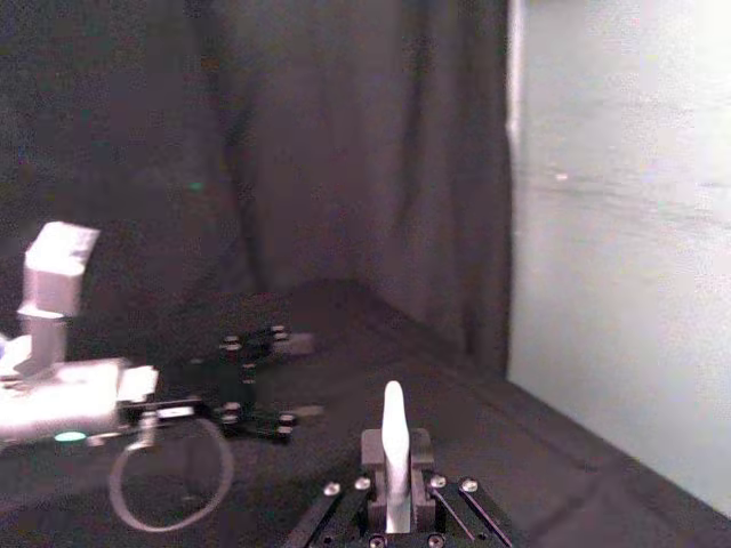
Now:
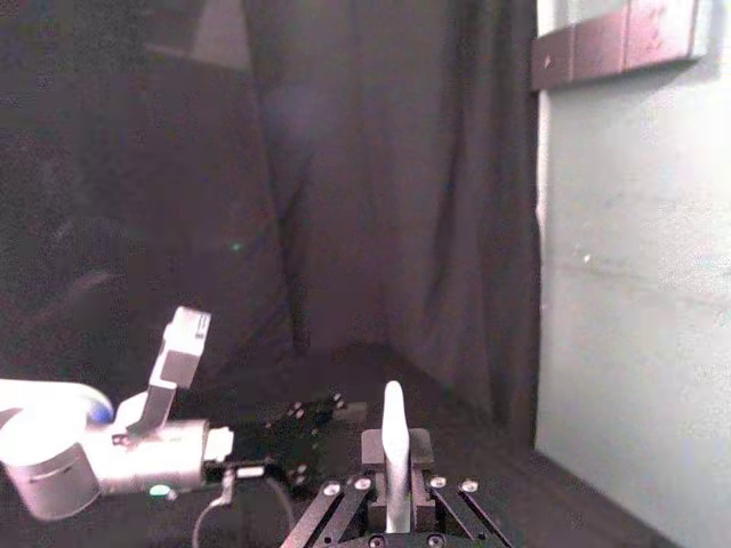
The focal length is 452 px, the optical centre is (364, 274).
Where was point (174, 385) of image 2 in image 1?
[58, 315]
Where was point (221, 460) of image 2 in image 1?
[138, 401]
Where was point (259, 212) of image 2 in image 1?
[203, 137]
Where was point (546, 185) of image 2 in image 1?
[520, 99]
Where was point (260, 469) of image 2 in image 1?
[189, 409]
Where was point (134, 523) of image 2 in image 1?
[66, 473]
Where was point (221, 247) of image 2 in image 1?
[162, 177]
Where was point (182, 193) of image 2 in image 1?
[110, 115]
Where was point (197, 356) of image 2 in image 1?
[74, 277]
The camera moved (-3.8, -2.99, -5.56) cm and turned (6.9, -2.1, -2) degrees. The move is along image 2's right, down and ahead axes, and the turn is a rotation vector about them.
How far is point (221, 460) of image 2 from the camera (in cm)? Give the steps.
Match in image 1: (138, 401)
Lens distortion: small
Without the rotation = (138, 401) rotated by (-6.9, 2.1, 2) degrees = (144, 451)
Parallax in x = 144 − 221 = -77 px
Pixels from centre = 144 − 364 = -220 px
Depth = (focal length × move right − pixels from centre × move ahead) / parallax = (452 × (-3.8) − (-220) × (-5.56)) / (-77) = (-1717.6 − 1223.2) / (-77) = -2940.8 / (-77) = 38.2 cm
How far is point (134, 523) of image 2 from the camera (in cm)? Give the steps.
Match in image 1: (66, 473)
Lens distortion: small
Without the rotation = (66, 473) rotated by (-6.9, 2.1, 2) degrees = (64, 525)
Parallax in x = 64 − 134 = -70 px
Pixels from centre = 64 − 364 = -300 px
Depth = (focal length × move right − pixels from centre × move ahead) / parallax = (452 × (-3.8) − (-300) × (-5.56)) / (-70) = (-1717.6 − 1668) / (-70) = -3385.6 / (-70) = 48.4 cm
